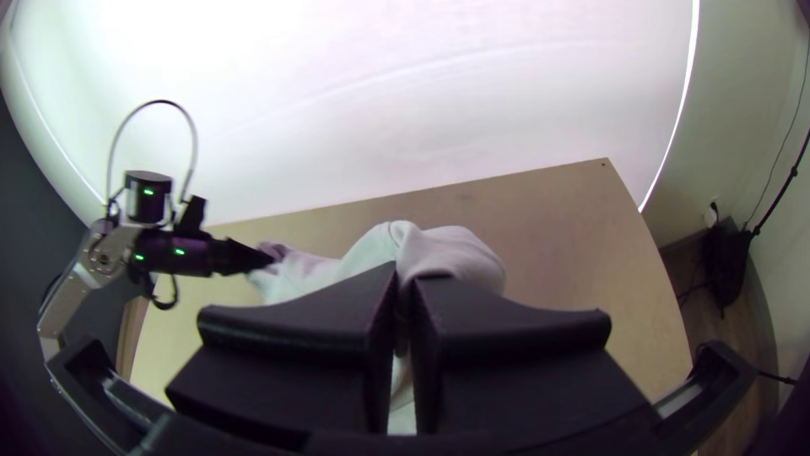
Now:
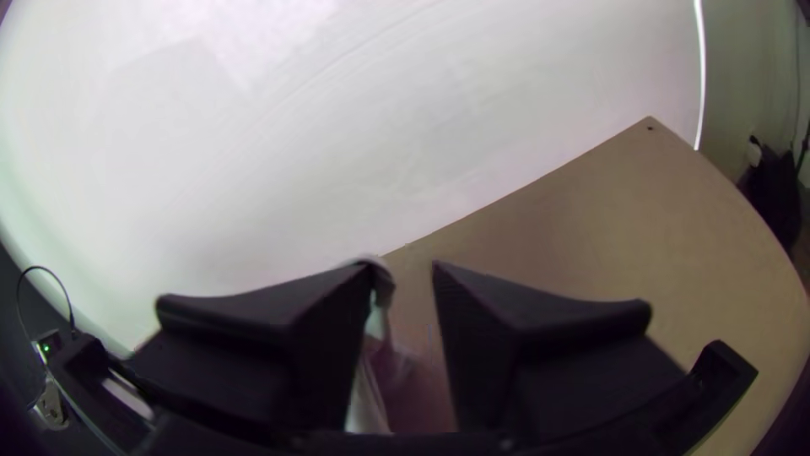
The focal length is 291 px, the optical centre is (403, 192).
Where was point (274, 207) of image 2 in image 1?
[383, 139]
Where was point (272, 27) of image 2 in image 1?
[431, 45]
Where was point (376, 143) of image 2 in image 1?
[459, 123]
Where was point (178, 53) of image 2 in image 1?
[363, 31]
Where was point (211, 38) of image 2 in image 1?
[391, 33]
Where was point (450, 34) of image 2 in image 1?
[517, 82]
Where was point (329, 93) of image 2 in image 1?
[447, 90]
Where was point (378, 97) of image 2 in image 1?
[470, 101]
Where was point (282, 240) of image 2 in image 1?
[376, 160]
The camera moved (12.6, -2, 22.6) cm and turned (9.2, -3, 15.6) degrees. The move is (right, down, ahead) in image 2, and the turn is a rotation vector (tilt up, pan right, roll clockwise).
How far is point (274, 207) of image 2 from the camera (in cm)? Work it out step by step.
In image 1: (383, 139)
Lens distortion: too large to triangulate
Estimated depth ≈ 31.1 cm
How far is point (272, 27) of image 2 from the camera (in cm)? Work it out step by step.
In image 1: (431, 45)
Lens distortion: too large to triangulate
Estimated depth ≈ 20.4 cm
